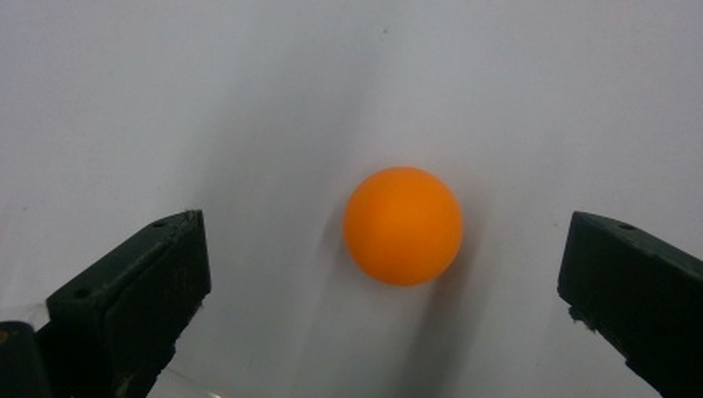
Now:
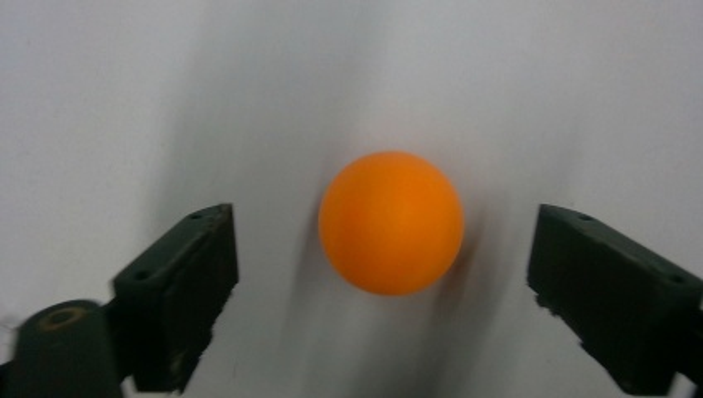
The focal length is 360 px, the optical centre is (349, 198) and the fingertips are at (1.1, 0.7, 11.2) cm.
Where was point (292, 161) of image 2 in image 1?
[318, 175]
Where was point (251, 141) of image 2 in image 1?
[283, 156]
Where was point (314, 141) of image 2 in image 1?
[338, 159]
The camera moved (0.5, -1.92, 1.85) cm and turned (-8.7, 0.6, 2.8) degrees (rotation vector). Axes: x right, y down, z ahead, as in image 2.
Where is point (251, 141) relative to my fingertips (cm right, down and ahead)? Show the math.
In image 1: (283, 156)
Lens distortion: small
Corrected for the turn = (283, 156) rotated by (8.7, -0.6, -2.8) degrees = (274, 103)
Parallax in y = 103 - 141 = -38 px
Pixels from centre = 103 - 198 = -95 px
Depth = (focal length * move down - pixels from centre * move ahead) / parallax = (360 * (-1.92) - (-95) * 1.85) / (-38) = (-691.2 - (-175.75)) / (-38) = -515.45 / (-38) = 13.6 cm
Right of the camera = (x - centre x) * depth / focal length = (251 - 349) * 13.6 / 360 = -3.7 cm
Down from the camera = (y - centre y) * depth / focal length = (141 - 198) * 13.6 / 360 = -2.2 cm
From the fingertips = (right, down, depth) - fingertips = (-3.7, -2.2, 13.6) - (1.1, 0.7, 11.2) = (-4.8, -2.9, 2.4) cm
Would the fingertips close on that exact spot? no
